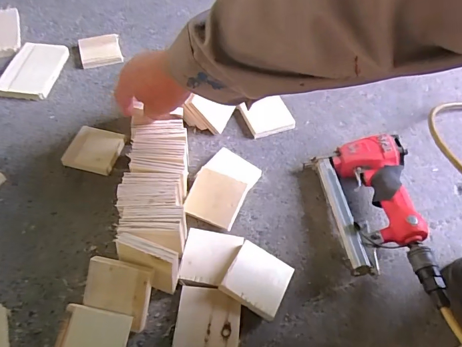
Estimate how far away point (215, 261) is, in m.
0.49
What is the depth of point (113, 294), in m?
0.44
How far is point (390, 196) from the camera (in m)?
0.49
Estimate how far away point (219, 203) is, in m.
0.53
